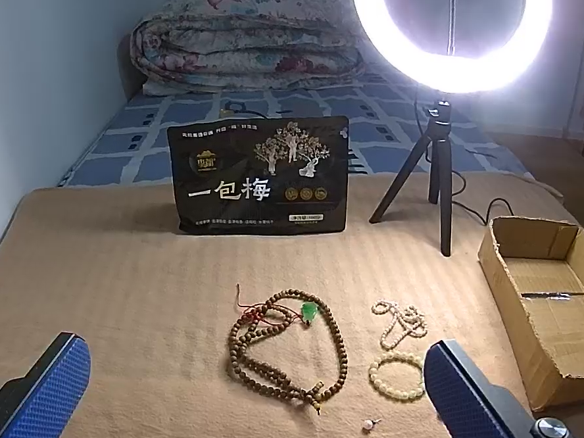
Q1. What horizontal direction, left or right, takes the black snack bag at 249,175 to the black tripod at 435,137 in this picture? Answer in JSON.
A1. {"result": "right"}

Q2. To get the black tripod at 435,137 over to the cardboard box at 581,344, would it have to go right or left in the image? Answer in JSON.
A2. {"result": "right"}

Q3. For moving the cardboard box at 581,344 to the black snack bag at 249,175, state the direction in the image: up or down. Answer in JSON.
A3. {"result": "up"}

